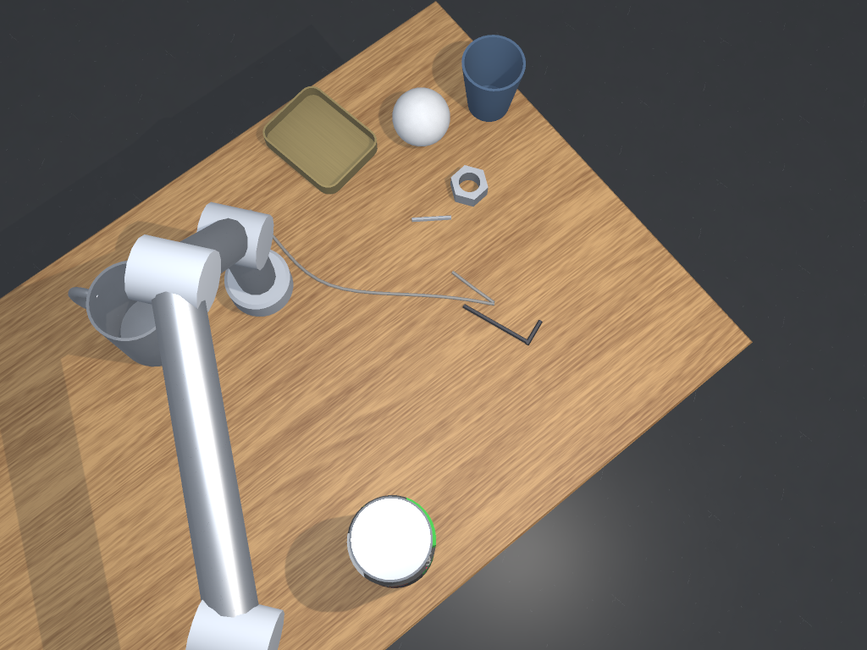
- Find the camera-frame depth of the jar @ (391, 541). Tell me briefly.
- Approximately 32.7 inches.
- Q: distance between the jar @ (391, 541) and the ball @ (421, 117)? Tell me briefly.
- About 18.7 inches apart.
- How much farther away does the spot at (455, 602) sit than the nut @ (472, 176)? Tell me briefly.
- The gap is 21.6 inches.
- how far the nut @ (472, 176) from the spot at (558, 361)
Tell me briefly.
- Around 9.3 inches, point to point.
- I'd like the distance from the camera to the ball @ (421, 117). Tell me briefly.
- 41.0 inches or so.
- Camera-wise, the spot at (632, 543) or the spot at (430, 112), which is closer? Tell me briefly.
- The spot at (430, 112) is closer to the camera.
